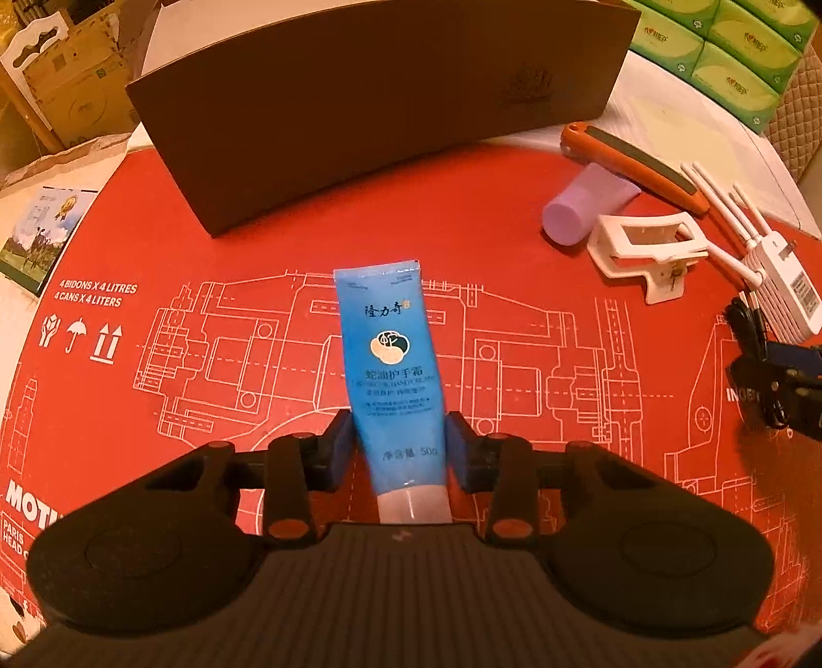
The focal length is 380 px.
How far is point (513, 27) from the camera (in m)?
0.168
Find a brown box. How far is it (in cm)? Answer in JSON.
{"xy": [360, 129], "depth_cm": 20.0}
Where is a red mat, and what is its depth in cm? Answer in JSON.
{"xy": [514, 232], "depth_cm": 22.0}
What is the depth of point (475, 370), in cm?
18.2
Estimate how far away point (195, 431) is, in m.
0.167
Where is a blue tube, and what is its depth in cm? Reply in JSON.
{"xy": [392, 359], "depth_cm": 16.5}
